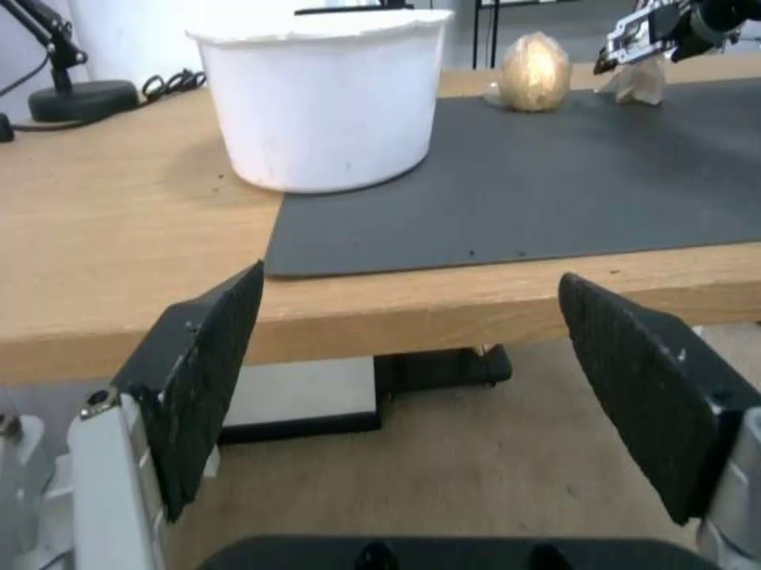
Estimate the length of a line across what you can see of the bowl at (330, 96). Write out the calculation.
Actual span ≈ 18.4 cm
Edges: (212, 96), (436, 96)
Apparent span = 436 − 212 = 224 px
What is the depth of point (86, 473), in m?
0.064
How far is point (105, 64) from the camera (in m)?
0.769
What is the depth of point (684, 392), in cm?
7.8
